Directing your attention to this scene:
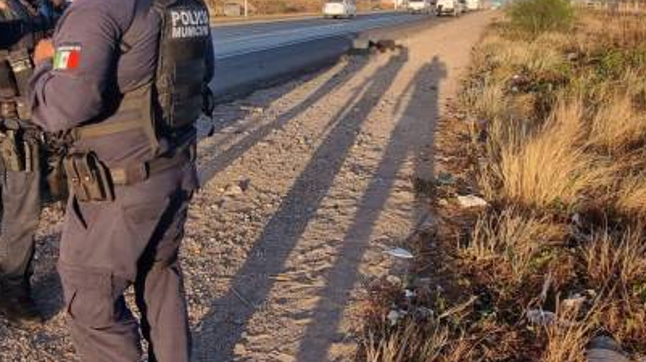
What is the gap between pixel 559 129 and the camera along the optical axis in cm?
614

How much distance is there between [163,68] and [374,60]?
14.3m

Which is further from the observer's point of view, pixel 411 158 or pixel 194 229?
pixel 411 158

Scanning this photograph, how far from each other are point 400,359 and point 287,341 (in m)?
0.65

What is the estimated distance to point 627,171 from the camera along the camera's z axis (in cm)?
555

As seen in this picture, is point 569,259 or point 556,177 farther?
point 556,177

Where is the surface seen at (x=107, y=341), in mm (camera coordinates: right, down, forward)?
(-727, 540, 2082)

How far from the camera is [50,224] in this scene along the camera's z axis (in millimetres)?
4100

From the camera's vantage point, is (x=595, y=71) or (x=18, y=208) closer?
(x=18, y=208)

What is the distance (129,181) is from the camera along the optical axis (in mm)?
1962

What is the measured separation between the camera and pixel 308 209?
15.7 feet

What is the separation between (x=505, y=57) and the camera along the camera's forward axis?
1380cm

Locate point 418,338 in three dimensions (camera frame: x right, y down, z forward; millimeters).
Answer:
(406, 681, 2783)

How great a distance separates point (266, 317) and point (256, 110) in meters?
5.55

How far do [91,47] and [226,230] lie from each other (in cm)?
259

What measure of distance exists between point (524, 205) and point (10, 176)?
11.0ft

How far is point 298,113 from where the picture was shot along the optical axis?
8477 millimetres

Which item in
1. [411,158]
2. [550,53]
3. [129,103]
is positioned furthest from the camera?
[550,53]

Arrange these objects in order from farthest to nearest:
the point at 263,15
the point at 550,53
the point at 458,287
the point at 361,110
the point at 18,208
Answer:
the point at 263,15, the point at 550,53, the point at 361,110, the point at 458,287, the point at 18,208

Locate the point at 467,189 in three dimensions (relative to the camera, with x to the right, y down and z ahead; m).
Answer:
(1.18, 0.06, 5.25)

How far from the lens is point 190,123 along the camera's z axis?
214 centimetres

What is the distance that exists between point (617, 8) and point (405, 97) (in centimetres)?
3777

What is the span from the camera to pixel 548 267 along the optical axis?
352 centimetres
